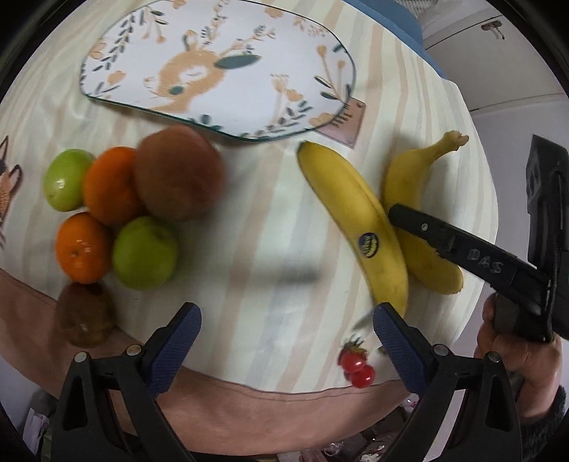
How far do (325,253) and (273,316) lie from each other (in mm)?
64

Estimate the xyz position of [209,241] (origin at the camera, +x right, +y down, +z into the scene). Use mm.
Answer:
(-53, 1, 145)

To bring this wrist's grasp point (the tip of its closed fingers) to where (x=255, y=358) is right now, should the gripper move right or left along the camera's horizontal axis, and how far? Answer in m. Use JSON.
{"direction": "left", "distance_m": 0.025}

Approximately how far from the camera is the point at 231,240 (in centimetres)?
15.0

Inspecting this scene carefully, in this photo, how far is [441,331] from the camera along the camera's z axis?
213 millimetres

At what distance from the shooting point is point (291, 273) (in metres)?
0.163

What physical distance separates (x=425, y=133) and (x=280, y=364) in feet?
0.889

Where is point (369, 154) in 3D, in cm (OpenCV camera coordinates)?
(7.3, -7.5, 17.1)

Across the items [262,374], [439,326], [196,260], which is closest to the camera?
[196,260]

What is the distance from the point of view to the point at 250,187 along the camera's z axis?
150mm

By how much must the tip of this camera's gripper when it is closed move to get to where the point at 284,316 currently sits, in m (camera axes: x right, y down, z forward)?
(-0.001, 0.025, 0.034)

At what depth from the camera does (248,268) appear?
6.08 inches

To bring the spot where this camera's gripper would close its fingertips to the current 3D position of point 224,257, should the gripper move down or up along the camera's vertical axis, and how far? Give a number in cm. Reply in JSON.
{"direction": "up", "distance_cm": 2.2}

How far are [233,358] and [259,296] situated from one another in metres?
0.060

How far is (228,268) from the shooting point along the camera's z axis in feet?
0.494

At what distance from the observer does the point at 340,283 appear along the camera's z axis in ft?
0.572

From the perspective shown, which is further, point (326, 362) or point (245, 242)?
point (326, 362)

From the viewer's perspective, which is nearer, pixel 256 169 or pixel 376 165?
pixel 256 169

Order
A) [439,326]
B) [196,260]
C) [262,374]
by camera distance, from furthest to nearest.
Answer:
[439,326] > [262,374] > [196,260]

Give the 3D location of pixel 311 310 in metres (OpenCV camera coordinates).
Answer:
(0.021, 0.058, 0.170)

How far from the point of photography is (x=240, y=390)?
160 mm

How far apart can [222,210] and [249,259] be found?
0.039 m

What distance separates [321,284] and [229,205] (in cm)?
9.3

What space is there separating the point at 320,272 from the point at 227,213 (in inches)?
3.28

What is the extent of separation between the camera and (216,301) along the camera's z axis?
150 mm

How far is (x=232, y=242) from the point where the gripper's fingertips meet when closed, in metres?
0.053

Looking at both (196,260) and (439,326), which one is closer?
(196,260)
